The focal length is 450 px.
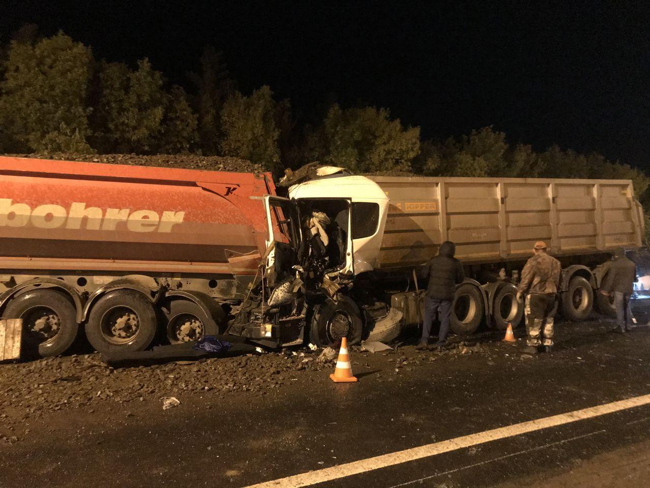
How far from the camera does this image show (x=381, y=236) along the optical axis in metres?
7.21

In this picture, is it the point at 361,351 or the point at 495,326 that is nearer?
the point at 361,351

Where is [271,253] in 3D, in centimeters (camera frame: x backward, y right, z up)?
(-629, -74, -14)

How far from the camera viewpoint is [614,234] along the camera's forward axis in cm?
1057

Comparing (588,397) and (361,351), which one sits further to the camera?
(361,351)

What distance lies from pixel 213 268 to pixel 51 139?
26.5ft

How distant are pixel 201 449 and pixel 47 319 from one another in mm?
3794

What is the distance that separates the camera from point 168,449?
3734mm

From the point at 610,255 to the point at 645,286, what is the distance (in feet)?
3.73

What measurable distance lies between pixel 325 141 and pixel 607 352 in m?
14.1

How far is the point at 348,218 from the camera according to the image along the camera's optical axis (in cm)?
705

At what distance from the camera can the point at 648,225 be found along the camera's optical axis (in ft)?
80.4

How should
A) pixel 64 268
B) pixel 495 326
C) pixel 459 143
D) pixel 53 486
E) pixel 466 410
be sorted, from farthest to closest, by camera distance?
pixel 459 143, pixel 495 326, pixel 64 268, pixel 466 410, pixel 53 486

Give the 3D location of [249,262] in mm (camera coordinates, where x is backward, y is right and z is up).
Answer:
(-6719, -1122, -266)

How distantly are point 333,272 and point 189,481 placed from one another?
3.98m

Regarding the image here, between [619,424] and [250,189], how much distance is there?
5.29 m

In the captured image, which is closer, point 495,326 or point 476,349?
point 476,349

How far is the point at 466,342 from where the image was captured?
757cm

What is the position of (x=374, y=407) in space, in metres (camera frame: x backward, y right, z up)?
(-4.72, 0.51, -1.70)

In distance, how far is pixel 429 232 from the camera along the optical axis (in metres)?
8.16

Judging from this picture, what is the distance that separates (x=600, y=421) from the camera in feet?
14.2

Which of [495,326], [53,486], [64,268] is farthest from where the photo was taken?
[495,326]

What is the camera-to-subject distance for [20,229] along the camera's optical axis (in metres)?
6.09
